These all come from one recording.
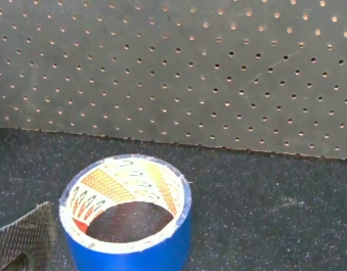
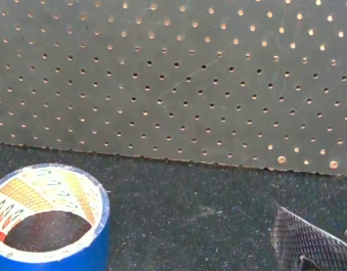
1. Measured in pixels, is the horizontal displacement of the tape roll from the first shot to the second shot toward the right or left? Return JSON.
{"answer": "left"}
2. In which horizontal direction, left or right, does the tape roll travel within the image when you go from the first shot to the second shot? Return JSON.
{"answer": "left"}
